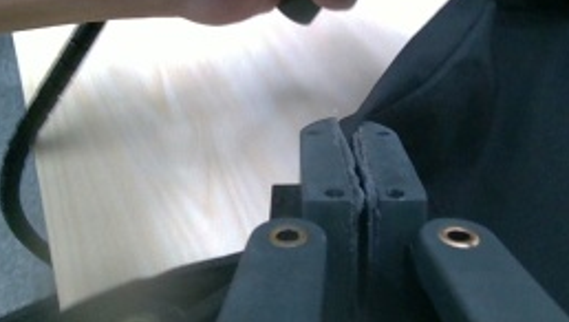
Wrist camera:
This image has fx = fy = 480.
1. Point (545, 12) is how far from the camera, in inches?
8.9 inches
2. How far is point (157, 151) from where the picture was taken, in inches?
10.2 inches
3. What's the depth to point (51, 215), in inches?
9.4 inches
